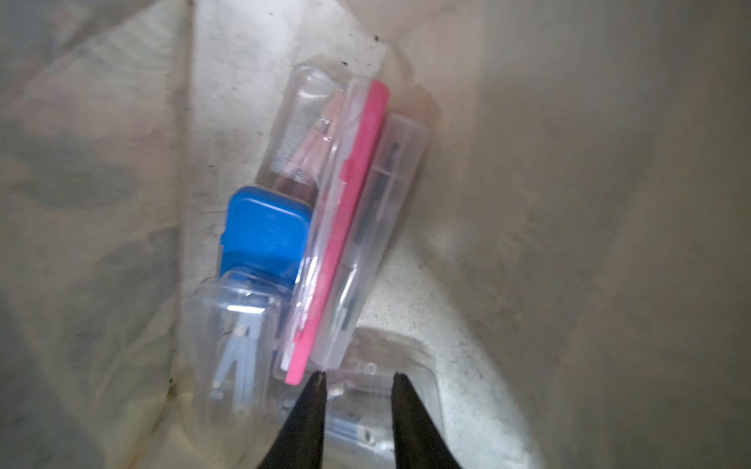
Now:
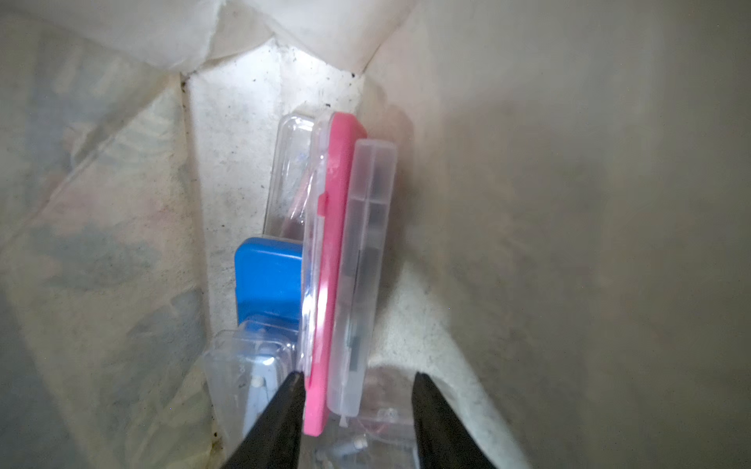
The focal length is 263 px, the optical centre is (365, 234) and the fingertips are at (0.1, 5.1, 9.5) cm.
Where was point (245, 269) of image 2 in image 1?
[238, 218]
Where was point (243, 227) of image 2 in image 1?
[232, 172]
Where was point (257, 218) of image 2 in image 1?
[249, 166]
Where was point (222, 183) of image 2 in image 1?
[217, 120]
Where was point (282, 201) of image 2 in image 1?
[280, 154]
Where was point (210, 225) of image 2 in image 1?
[197, 163]
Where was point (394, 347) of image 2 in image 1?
[376, 311]
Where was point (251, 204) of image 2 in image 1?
[245, 150]
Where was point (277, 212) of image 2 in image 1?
[273, 164]
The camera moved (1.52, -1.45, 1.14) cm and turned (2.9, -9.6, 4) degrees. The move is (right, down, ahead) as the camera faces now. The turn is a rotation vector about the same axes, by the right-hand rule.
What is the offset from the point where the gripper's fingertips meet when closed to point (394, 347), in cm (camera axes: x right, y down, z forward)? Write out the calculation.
Same point in image 1: (376, 311)
Lens distortion: small, but non-square pixels can throw off triangulation
Estimated depth: about 13.1 cm
Right of the camera: about 1.5 cm
Down from the camera: about 5.2 cm
From the fingertips = (right, down, depth) - fingertips = (1.5, 5.2, 13.1) - (0.1, 5.1, 9.5) = (1.4, 0.1, 3.6) cm
Would the fingertips close on that exact spot? no
